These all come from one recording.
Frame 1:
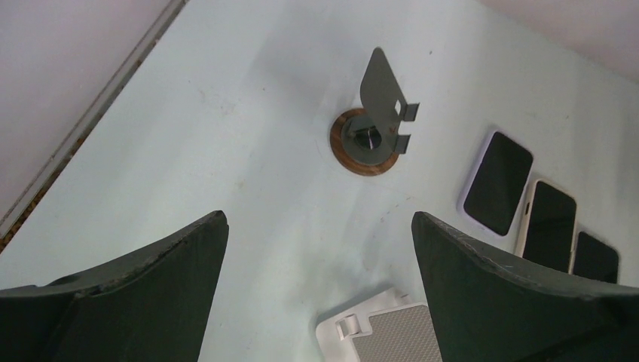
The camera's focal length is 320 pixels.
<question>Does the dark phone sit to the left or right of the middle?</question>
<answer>right</answer>
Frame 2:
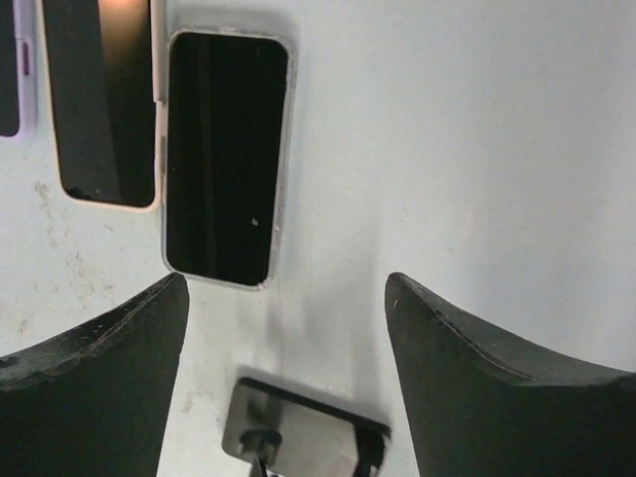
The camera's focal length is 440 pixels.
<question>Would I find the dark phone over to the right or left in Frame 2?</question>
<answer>left</answer>
